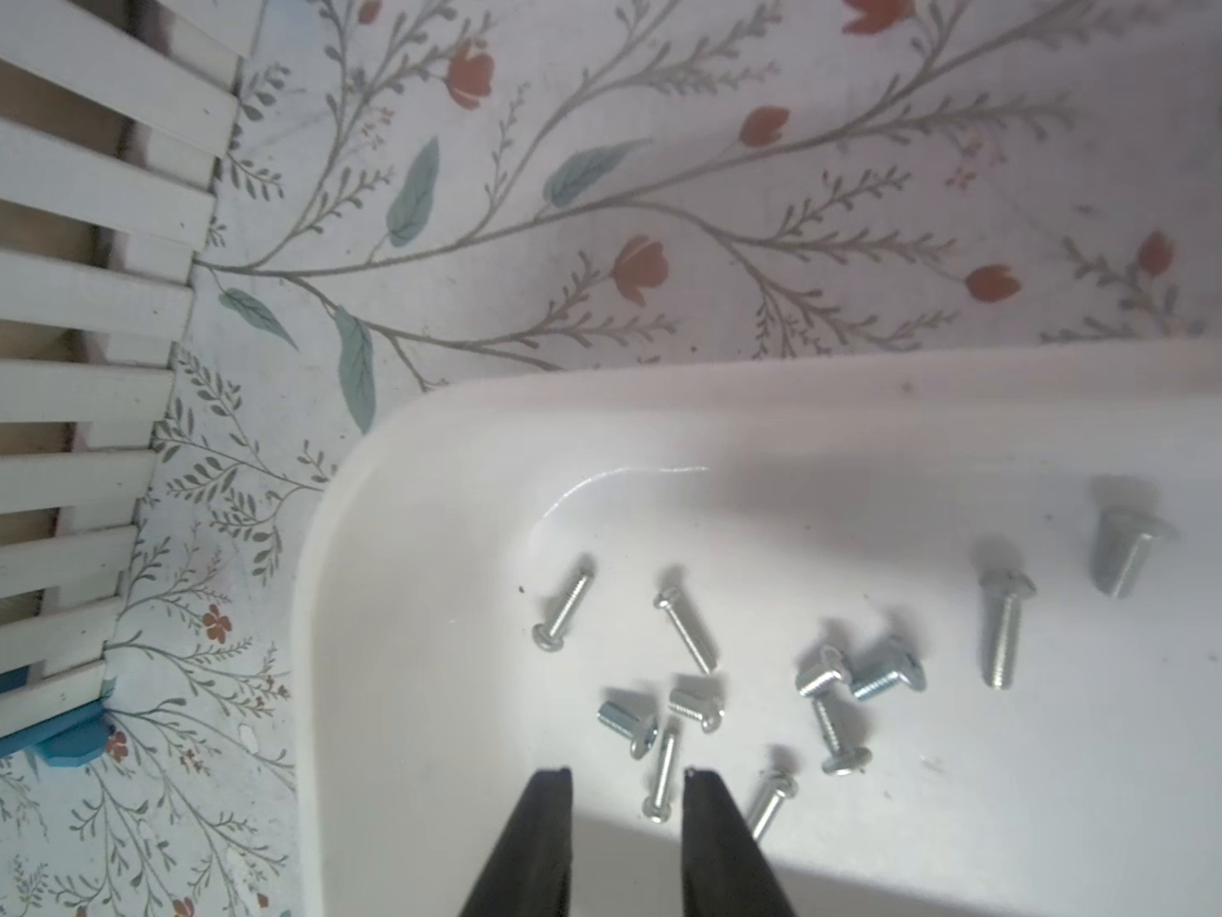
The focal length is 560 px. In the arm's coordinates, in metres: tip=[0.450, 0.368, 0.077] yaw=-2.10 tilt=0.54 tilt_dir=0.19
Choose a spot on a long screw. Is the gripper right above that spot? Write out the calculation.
Long screw: at (550, 631)
Going straight down, the gripper lands at: (706, 678)
Offset right in the image ≈ -0.044 m
Offset up in the image ≈ 0.008 m
Image right, in the arm's axes = (cos(yaw), sin(yaw)) = (cos(-2.10), sin(-2.10)) = (-0.505, -0.863)
Image up, in the arm's axes = (-sin(yaw), cos(yaw)) = (0.863, -0.505)
Move = offset right · image right + offset up · image up = -0.044 · (-0.505, -0.863) + 0.008 · (0.863, -0.505) = (0.029, 0.034) m
Target = tip + move = (0.450, 0.368) + (0.029, 0.034) = (0.479, 0.402) m
Length of the move = √(0.029² + 0.034²) = 0.045 m
Lined up (within 0.02 m)? 0.045 ≥ 0.02, so no
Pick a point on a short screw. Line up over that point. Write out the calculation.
Short screw: at (671, 599)
Going straight down, the gripper lands at: (706, 678)
Offset right in the image ≈ -0.009 m
Offset up in the image ≈ 0.021 m
Image right, in the arm's axes = (cos(yaw), sin(yaw)) = (cos(-2.10), sin(-2.10)) = (-0.505, -0.863)
Image up, in the arm's axes = (-sin(yaw), cos(yaw)) = (0.863, -0.505)
Move = offset right · image right + offset up · image up = -0.009 · (-0.505, -0.863) + 0.021 · (0.863, -0.505) = (0.023, -0.003) m
Target = tip + move = (0.450, 0.368) + (0.023, -0.003) = (0.473, 0.365) m
Length of the move = √(0.023² + (-0.003)²) = 0.023 m
Lined up before the move (within 0.02 m)? 0.023 ≥ 0.02, so no
